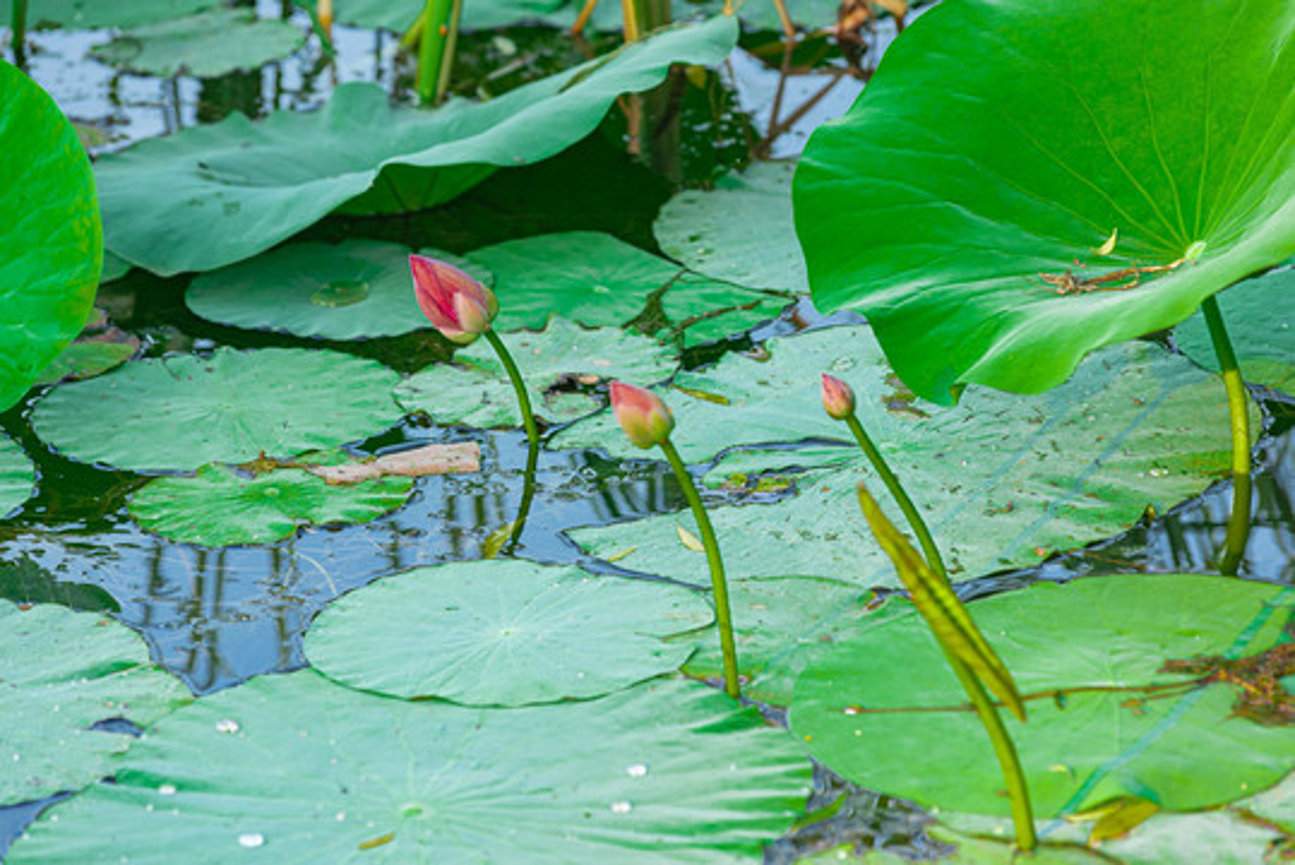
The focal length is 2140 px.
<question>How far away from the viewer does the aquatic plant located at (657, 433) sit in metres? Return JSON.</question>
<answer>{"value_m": 1.39}</answer>
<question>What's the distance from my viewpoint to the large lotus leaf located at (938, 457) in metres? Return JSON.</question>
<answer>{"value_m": 1.67}</answer>
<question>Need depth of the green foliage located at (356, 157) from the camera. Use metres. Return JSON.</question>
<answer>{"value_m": 2.17}</answer>
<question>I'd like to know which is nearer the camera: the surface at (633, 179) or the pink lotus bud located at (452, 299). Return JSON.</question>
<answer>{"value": "pink lotus bud located at (452, 299)"}</answer>
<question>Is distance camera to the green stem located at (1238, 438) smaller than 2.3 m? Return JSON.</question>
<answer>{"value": true}</answer>
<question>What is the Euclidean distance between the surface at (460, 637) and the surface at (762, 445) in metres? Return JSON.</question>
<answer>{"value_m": 0.36}</answer>
